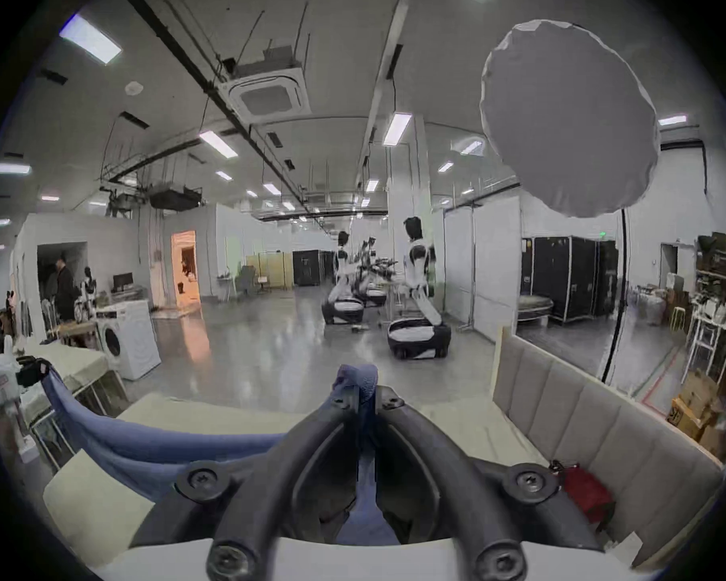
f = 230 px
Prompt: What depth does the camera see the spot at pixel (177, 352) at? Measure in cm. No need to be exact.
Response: 255

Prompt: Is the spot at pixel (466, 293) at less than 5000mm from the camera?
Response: yes

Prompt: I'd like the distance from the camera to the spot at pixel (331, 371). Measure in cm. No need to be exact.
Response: 229

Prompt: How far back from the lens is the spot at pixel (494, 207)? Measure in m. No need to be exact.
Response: 2.35

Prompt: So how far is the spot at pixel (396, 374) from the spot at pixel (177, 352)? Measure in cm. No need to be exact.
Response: 312

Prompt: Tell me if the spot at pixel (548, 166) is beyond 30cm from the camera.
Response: yes

